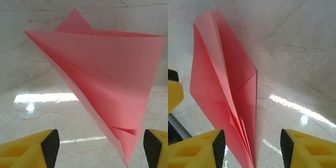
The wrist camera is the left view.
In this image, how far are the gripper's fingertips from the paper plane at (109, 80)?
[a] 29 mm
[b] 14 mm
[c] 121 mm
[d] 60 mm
d
